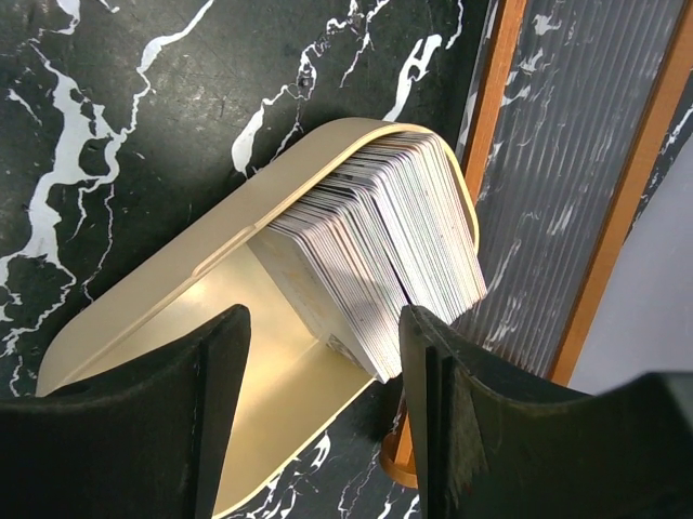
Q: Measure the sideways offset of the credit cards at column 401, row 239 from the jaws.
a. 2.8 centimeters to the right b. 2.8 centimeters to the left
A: a.
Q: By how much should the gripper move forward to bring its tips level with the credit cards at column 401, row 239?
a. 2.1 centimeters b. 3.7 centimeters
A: a.
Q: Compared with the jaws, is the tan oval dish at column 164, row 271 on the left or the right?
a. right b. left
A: b.
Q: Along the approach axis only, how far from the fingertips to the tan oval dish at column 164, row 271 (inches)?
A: 0.3 inches
